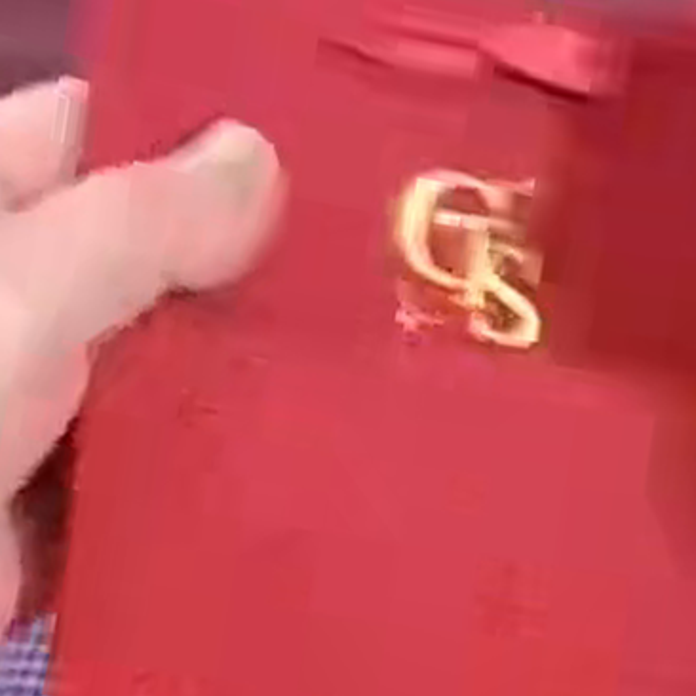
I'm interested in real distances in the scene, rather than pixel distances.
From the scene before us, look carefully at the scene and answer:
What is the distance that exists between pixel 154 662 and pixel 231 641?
0.048 ft

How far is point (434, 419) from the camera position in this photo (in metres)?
0.29

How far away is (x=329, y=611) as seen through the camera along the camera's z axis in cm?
28.2

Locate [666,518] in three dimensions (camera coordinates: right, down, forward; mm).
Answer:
(62, 33, 291)

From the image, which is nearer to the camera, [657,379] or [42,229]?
[42,229]

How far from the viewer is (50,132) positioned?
10.37 inches

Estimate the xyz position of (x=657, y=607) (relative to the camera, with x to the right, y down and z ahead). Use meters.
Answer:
(0.060, 0.051, 0.292)

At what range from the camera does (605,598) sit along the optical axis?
0.957 ft

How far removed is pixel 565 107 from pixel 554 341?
0.04 m

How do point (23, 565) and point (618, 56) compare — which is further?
point (618, 56)

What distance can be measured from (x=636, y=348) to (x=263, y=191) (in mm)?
78

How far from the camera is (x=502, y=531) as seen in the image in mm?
291

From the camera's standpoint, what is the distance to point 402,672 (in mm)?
287

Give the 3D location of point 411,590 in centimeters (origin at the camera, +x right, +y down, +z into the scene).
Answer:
(1.2, 4.6, 28.8)

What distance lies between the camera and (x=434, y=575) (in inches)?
11.38

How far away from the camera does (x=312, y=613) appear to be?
28.1 centimetres

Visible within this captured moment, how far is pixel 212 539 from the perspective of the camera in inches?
10.73

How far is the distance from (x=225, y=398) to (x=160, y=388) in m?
0.01

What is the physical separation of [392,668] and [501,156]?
0.323 ft

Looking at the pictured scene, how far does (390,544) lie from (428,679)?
0.03m

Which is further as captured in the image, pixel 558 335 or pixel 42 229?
pixel 558 335
